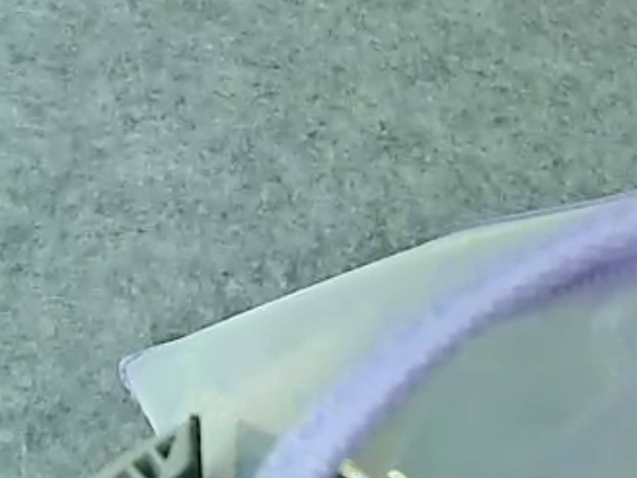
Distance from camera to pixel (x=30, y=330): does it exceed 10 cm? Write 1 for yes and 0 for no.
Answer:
1
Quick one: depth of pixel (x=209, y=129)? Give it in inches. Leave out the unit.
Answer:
10.9
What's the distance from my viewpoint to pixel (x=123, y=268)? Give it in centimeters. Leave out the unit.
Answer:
25.4
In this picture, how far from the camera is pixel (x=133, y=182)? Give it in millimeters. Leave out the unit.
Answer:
263
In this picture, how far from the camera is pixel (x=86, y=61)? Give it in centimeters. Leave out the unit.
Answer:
27.2
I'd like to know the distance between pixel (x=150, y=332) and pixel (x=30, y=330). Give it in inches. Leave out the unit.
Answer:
1.3
